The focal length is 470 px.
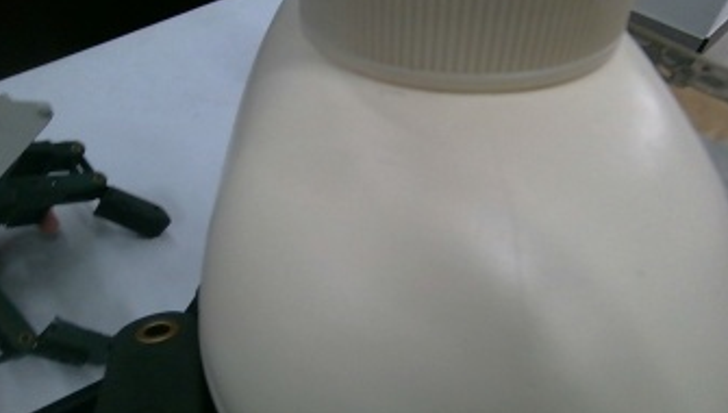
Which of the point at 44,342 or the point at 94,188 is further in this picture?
the point at 94,188

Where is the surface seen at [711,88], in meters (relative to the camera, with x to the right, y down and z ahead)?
(0.219, -0.075, 0.293)

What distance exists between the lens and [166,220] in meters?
0.30

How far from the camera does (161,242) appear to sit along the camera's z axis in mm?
305

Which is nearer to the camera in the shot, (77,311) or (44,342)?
(44,342)

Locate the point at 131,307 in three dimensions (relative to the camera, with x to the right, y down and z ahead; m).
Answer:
(-0.136, 0.059, 0.276)

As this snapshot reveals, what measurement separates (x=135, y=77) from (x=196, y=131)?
100 millimetres

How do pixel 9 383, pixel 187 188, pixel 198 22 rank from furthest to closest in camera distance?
pixel 198 22, pixel 187 188, pixel 9 383

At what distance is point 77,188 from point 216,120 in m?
0.13

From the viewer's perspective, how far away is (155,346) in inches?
2.95

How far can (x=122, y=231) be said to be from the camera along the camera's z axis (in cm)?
31.0

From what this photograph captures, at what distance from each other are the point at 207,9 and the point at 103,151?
0.678ft

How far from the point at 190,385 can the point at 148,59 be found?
0.43 metres

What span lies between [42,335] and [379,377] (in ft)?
0.77

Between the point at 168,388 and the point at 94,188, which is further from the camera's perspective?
the point at 94,188

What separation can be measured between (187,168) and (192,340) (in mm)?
291

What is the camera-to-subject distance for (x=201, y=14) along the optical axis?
0.48m

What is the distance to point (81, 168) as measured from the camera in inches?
11.12

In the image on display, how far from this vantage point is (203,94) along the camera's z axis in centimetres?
39.9

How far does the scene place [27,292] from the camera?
0.28 meters

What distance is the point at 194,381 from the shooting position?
0.07m

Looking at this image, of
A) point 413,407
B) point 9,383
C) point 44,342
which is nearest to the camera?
point 413,407

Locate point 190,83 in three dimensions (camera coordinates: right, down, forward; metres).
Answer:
(-0.149, -0.106, 0.410)
